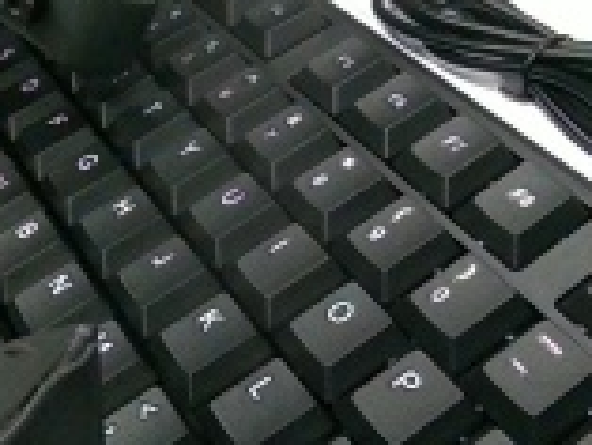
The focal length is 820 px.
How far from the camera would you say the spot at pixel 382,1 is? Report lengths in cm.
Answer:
About 23.0 cm.
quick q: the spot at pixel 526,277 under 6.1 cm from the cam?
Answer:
No.
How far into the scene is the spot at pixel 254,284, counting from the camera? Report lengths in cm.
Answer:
About 15.0 cm.
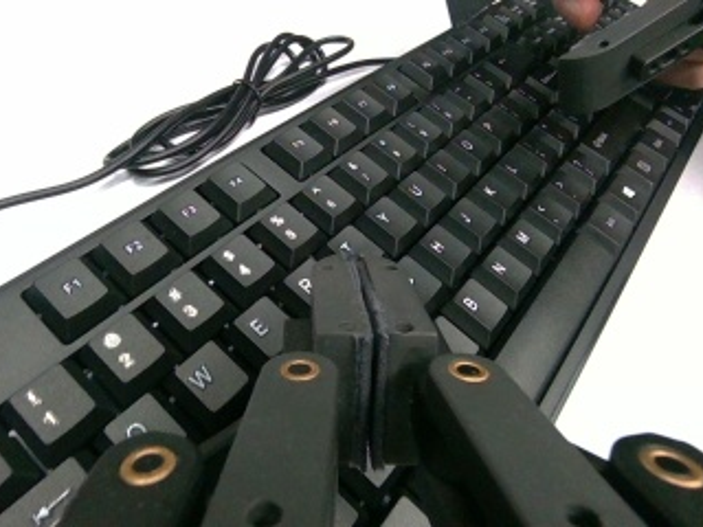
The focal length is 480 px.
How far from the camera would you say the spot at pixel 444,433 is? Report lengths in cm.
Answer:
About 6.2 cm.
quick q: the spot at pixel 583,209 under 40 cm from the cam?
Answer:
Yes.
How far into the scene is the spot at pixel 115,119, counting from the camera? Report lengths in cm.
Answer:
About 18.0 cm.
